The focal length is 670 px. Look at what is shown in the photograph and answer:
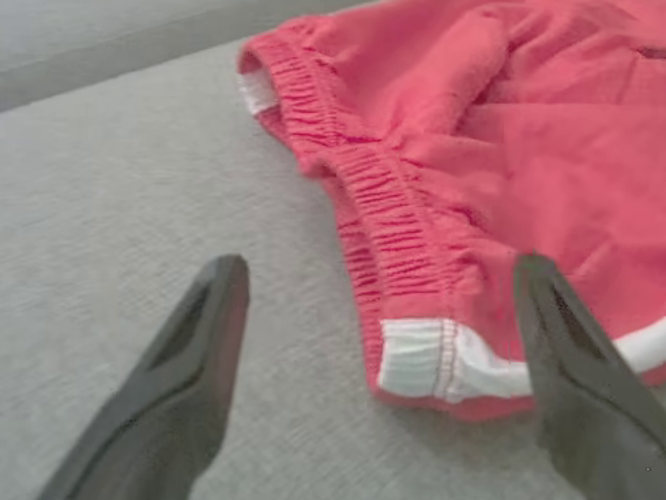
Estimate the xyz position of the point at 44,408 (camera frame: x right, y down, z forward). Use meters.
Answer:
(-0.077, 0.042, 0.183)

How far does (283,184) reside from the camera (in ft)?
0.845

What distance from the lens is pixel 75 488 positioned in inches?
2.72

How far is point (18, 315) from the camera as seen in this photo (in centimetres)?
21.1

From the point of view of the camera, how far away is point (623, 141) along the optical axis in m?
0.241

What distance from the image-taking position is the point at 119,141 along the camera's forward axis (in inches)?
11.77

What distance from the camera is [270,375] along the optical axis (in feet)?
0.621

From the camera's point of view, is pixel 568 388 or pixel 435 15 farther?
pixel 435 15

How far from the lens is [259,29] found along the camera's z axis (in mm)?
579

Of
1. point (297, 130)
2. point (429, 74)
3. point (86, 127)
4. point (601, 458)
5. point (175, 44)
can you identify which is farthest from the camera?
point (175, 44)

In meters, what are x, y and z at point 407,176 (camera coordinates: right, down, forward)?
(0.021, -0.021, 0.185)

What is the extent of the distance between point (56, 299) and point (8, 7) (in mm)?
385

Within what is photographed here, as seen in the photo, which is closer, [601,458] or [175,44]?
[601,458]

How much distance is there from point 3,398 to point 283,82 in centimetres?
13.3

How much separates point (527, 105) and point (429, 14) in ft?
0.282

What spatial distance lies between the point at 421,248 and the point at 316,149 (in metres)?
0.066

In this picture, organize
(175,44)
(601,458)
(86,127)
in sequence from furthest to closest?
(175,44) > (86,127) > (601,458)

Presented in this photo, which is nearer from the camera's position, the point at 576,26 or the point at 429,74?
the point at 429,74

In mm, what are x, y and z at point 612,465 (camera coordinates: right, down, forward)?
(31, 24, 72)

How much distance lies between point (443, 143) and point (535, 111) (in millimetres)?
73

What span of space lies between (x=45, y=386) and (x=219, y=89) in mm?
188

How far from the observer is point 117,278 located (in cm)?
22.1

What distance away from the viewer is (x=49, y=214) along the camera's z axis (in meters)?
0.253
